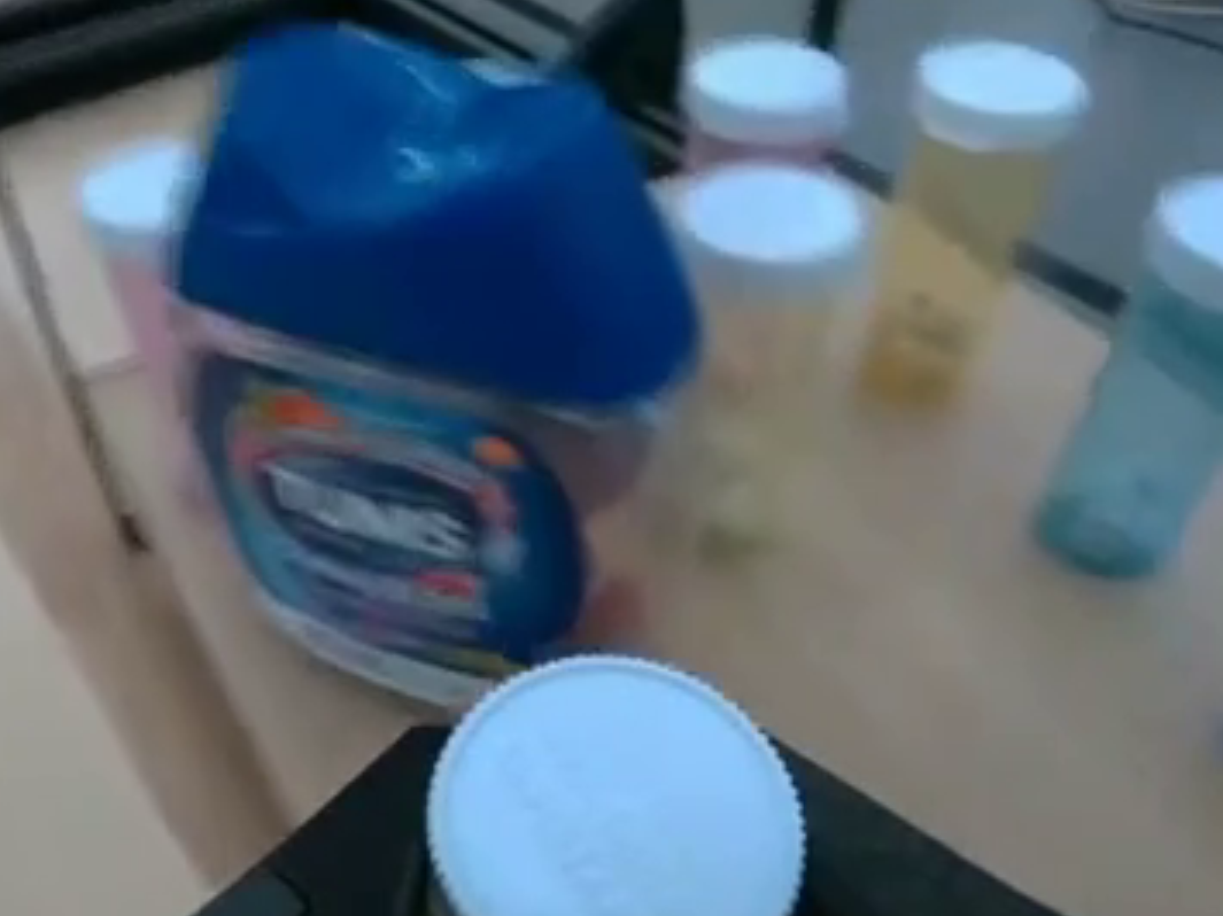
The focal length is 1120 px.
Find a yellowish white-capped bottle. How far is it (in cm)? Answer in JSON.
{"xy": [1004, 98], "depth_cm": 18.5}
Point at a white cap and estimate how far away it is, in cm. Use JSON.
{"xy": [611, 810], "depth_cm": 7.8}
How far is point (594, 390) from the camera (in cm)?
12.5
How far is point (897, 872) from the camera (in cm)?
7.2
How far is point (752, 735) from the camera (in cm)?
8.2
